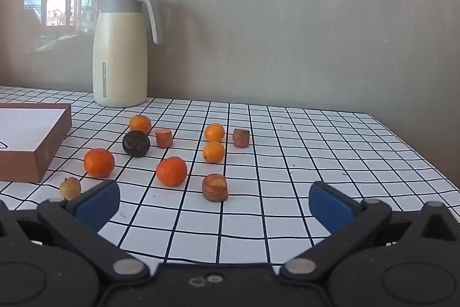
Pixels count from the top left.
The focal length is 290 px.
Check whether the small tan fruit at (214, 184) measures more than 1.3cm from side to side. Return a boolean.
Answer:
True
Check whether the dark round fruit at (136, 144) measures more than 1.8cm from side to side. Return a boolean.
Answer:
True
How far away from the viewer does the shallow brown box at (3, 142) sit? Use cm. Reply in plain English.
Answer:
The shallow brown box at (3, 142) lies at roughly 41.4cm from the camera.
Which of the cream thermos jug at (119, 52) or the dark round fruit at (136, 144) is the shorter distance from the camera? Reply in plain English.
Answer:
Weighing the cream thermos jug at (119, 52) against the dark round fruit at (136, 144) for camera distance, the nearer is the dark round fruit.
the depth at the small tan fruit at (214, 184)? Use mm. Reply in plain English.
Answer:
Seen from the camera, the small tan fruit at (214, 184) lies at a depth of 334mm.
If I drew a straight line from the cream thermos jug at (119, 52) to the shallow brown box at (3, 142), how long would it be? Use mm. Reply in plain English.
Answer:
Measured point to point, the cream thermos jug at (119, 52) and the shallow brown box at (3, 142) are 311mm apart.
